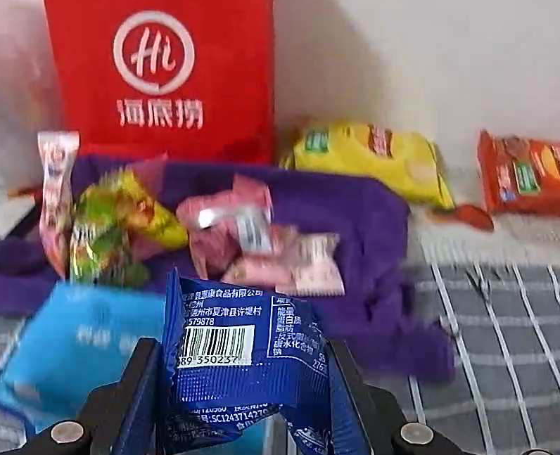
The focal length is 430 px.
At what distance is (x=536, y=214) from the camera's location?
18.13 inches

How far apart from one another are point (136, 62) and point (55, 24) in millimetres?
99

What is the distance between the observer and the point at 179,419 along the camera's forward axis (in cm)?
9.4

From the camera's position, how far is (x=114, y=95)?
41.3 cm

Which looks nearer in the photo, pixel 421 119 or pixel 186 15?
pixel 186 15

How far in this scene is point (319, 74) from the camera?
1.625ft

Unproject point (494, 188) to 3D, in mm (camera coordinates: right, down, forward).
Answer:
(251, -47, 463)

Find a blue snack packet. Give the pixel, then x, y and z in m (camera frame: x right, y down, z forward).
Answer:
[245, 349], at (-0.008, 0.030, 0.104)

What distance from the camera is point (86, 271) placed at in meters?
0.303

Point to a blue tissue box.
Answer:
(86, 346)

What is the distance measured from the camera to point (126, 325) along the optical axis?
233 millimetres

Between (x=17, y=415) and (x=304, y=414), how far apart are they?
0.796 feet

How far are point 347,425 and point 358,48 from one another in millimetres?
467

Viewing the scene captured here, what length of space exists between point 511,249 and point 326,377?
1.233 feet

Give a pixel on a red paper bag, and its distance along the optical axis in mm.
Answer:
[164, 50], 379 mm

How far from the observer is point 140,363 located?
98 mm

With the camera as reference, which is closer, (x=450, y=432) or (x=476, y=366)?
(x=450, y=432)

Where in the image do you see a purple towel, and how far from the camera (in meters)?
(347, 205), 0.423 meters

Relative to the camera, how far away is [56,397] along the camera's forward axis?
0.197 metres

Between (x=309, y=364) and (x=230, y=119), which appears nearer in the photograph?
(x=309, y=364)

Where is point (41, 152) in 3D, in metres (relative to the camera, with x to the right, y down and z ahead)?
(-0.189, -0.061, 0.307)
